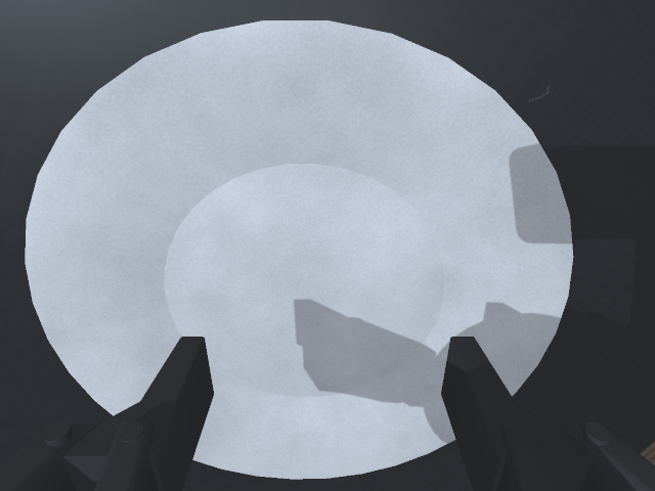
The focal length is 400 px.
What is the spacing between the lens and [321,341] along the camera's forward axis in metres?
0.17

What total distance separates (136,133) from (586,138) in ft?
0.48

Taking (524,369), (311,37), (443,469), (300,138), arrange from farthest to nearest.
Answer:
(443,469) > (524,369) > (300,138) > (311,37)

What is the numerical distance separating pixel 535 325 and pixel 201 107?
14.1cm

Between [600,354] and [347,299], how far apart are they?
121mm

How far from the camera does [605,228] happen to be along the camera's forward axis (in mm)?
153

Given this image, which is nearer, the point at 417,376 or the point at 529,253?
the point at 529,253

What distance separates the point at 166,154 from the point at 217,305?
0.206 feet

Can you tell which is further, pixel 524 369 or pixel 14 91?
pixel 524 369

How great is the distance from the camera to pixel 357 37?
10.6 centimetres

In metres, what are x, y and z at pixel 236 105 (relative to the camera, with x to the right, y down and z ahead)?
(-0.026, -0.041, 0.118)

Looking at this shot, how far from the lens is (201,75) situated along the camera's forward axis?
0.11 metres

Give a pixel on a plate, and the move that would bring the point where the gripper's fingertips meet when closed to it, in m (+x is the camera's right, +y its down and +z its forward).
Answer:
[299,240], offset (-0.010, -0.037, 0.030)

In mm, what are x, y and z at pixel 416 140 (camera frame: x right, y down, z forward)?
(27, -32, 124)

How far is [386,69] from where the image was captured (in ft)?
0.36

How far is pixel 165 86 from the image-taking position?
0.367 ft

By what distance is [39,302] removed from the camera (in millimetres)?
142

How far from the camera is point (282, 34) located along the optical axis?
0.10 m
